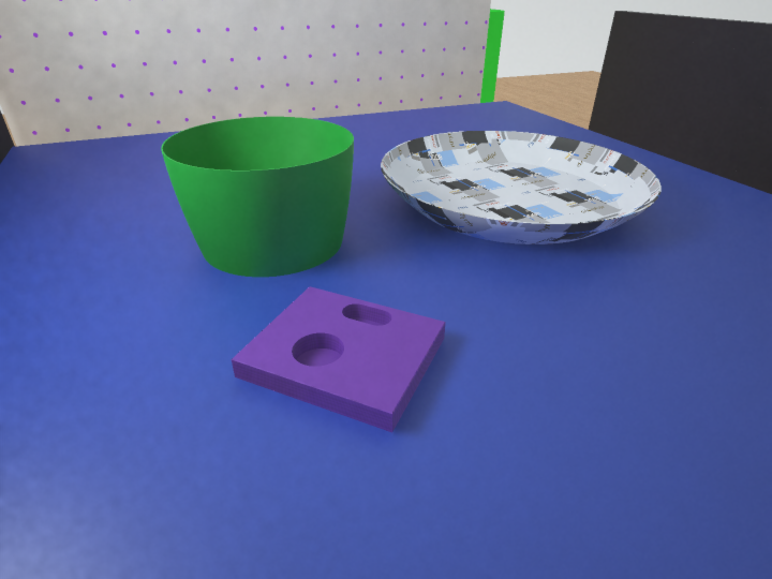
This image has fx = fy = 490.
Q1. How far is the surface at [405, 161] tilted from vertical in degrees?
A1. 44

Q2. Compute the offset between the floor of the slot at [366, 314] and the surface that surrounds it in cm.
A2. 1

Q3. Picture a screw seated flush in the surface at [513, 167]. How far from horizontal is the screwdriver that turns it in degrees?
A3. 89

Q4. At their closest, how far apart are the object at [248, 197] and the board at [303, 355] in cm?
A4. 4

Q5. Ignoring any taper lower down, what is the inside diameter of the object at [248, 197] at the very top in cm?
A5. 14

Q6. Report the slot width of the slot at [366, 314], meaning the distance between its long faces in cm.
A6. 2

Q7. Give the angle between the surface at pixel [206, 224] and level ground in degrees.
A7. 81

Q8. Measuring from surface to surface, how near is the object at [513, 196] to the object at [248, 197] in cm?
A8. 5

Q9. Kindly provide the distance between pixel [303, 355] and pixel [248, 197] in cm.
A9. 12

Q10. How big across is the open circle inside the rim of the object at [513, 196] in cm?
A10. 27

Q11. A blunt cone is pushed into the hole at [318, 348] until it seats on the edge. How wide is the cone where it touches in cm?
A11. 3

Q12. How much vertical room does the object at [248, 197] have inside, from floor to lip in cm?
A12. 9

